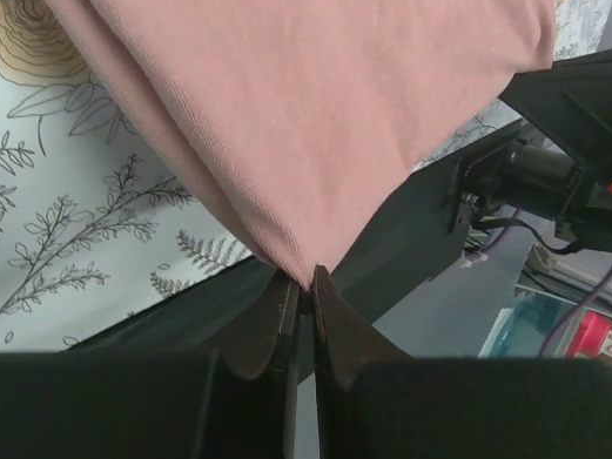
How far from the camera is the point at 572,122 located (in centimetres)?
26.4

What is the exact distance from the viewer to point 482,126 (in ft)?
1.245

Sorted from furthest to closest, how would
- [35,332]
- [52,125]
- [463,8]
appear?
[463,8] → [35,332] → [52,125]

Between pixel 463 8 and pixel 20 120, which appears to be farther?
pixel 463 8

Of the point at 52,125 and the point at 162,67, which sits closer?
the point at 162,67

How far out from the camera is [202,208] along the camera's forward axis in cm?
19.1

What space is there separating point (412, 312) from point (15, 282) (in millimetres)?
347

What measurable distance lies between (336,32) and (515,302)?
709 millimetres

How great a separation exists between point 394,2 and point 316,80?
6.3 cm

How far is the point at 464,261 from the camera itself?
1.574 feet

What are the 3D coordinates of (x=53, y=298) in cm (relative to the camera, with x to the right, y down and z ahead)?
(-8.6, 2.4, 15.7)

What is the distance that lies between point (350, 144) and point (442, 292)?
12.58 inches

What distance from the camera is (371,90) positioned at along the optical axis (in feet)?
0.666

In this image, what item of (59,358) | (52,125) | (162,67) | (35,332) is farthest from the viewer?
(35,332)

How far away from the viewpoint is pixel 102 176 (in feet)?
0.500

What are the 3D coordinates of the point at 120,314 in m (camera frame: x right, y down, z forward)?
(-0.073, 0.033, 0.180)

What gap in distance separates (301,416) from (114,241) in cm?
21.9

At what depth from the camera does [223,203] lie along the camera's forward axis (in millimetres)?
127

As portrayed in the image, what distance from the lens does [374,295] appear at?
13.73 inches

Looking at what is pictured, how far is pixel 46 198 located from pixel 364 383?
0.134 m

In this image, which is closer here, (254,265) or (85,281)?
(85,281)

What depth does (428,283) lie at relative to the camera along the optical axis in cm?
42.8

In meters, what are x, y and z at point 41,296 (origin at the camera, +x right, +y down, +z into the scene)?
(-0.088, 0.022, 0.153)
